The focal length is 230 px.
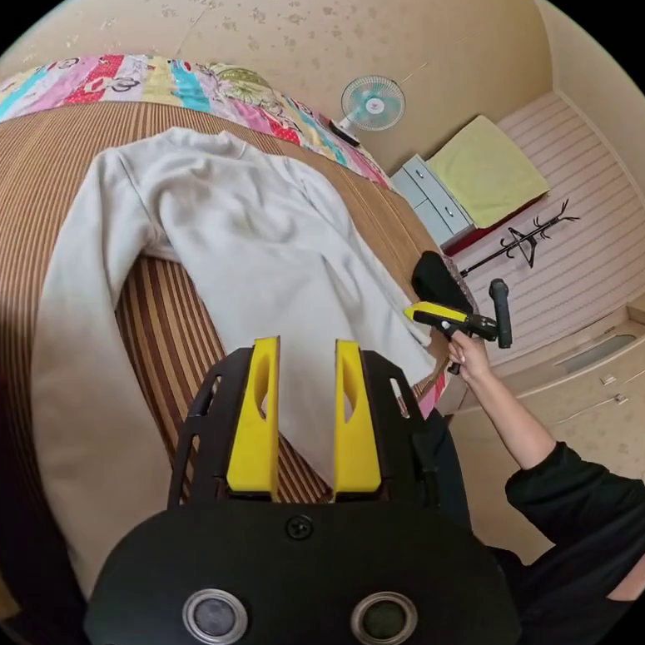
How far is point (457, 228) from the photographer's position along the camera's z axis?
2.027 meters

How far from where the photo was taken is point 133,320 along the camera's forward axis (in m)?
0.192

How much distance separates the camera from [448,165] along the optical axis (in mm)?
2014

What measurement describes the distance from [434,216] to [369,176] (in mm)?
1386

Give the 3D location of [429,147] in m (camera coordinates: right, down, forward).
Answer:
(1.180, -1.942, 2.045)

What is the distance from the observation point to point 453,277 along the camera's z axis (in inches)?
36.51

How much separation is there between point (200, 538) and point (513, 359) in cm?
337.5

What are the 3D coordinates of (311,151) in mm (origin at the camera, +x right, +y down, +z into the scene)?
(-35, -675, 795)

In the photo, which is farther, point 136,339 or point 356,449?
point 136,339

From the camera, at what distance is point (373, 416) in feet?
0.262

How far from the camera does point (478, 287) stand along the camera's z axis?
2.471 m

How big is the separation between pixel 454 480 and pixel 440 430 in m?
0.143

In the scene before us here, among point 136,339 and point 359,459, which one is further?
point 136,339

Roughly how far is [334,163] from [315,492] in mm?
1086

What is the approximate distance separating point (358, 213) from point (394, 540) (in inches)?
32.37

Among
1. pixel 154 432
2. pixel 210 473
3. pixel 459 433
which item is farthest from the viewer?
pixel 459 433

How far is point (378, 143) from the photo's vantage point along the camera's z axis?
1827 mm

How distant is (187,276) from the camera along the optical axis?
0.254 m

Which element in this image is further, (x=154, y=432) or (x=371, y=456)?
(x=154, y=432)

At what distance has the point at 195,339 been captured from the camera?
22.9cm

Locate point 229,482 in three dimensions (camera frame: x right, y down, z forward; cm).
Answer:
(-2.8, 4.7, 5.6)

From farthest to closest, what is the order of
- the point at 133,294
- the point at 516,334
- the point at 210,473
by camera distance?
the point at 516,334
the point at 133,294
the point at 210,473
